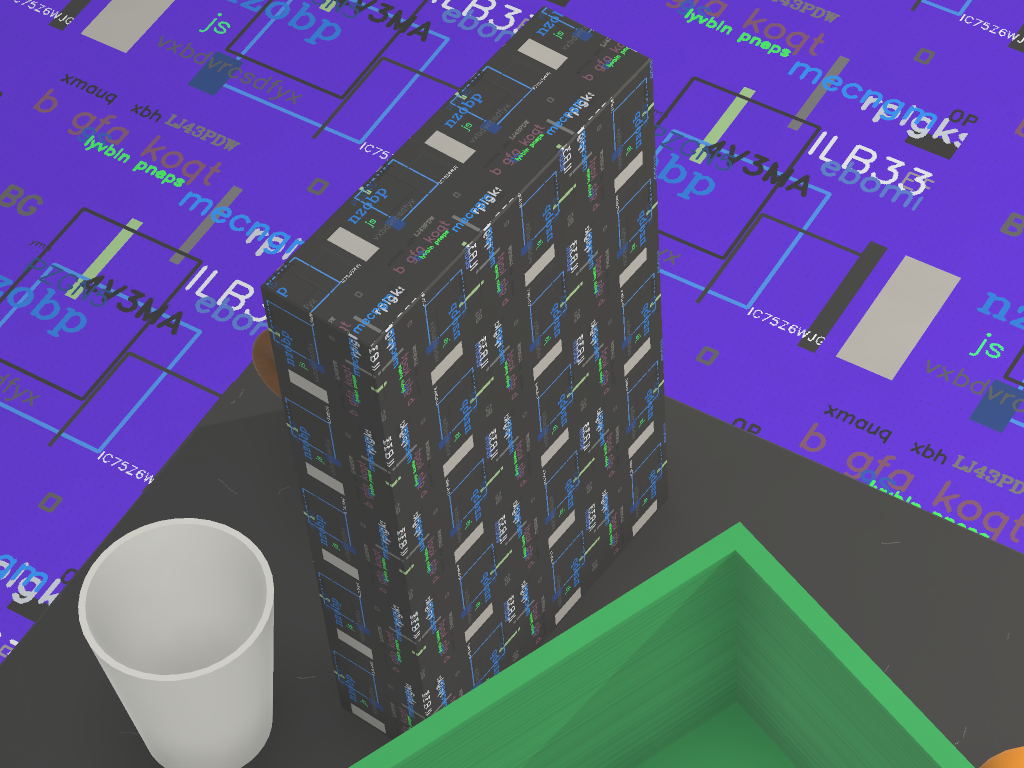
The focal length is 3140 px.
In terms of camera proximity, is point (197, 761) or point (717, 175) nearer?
point (197, 761)

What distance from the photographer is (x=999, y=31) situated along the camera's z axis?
2863mm

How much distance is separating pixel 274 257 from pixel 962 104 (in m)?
0.629

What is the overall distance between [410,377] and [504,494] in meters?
0.135

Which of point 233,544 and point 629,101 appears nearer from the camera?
point 629,101

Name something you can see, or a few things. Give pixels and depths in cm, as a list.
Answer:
- box (479, 372): 123.8 cm

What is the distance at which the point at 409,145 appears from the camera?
1.214 m

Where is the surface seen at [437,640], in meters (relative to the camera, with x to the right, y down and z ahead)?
(-0.031, 0.108, 1.323)

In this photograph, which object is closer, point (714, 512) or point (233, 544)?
point (233, 544)

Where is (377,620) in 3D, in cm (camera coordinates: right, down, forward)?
(-5.6, 9.9, 131.6)

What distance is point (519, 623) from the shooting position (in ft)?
4.553

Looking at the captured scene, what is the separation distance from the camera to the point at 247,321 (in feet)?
8.873

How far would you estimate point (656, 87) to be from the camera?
2846 mm

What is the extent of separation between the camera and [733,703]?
1.391 metres

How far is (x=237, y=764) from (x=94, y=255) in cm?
142.6

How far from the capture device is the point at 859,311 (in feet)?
8.761

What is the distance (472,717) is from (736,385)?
4.565 feet

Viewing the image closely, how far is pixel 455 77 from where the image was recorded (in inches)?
112.95
